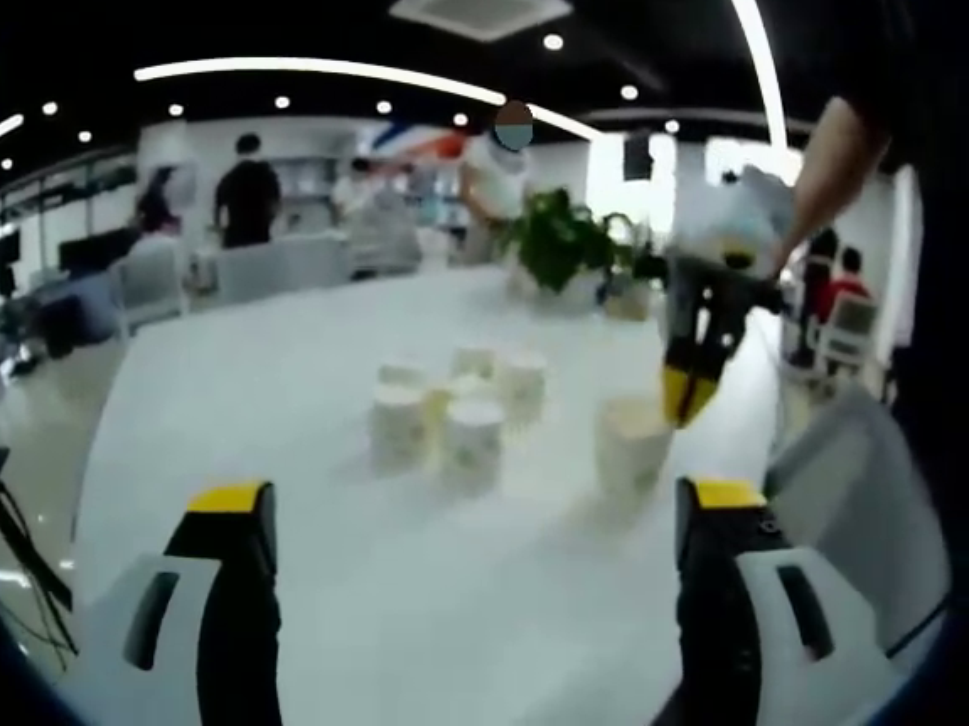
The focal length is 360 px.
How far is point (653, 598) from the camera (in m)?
0.192
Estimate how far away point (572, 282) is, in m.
0.884
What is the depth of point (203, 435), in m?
0.359
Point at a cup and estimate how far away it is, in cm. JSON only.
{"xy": [398, 427], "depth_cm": 33.8}
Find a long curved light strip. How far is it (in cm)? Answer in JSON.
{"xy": [465, 90], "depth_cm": 361.6}
